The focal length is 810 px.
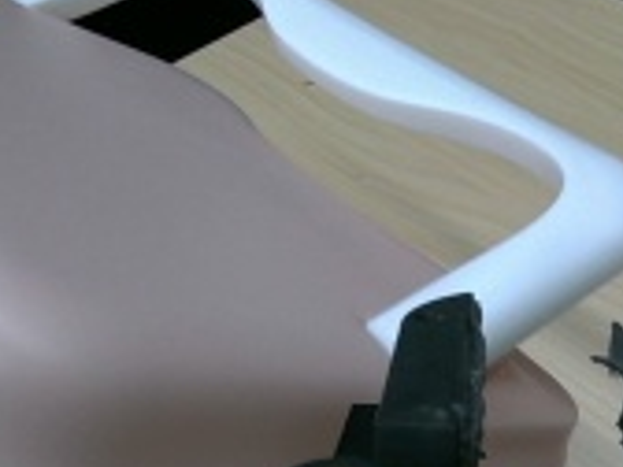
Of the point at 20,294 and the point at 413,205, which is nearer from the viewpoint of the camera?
the point at 20,294

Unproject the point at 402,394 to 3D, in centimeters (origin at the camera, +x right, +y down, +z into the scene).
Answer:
(0.9, 1.6, 7.8)

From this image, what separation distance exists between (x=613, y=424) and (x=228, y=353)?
28.8 centimetres

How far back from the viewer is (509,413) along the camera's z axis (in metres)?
0.159

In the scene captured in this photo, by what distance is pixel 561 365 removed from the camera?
1.218 feet

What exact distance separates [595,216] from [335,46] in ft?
0.316

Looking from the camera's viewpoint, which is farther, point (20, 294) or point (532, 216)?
point (532, 216)

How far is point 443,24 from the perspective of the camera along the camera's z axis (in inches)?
24.33

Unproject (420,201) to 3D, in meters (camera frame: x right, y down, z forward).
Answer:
(0.065, -0.019, 0.479)

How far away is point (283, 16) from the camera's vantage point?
244 mm

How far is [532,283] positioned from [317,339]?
4.5cm

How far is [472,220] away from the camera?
457mm

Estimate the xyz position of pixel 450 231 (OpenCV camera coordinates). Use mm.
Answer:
(79, -1, 454)

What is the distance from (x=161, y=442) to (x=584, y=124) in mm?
451

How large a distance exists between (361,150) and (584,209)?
37.4 centimetres

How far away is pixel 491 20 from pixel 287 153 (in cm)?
19.6

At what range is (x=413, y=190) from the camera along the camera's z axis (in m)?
0.487

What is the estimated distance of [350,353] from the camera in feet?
0.407

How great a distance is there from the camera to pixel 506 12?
2.008 ft

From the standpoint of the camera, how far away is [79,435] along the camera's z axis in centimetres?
9.3
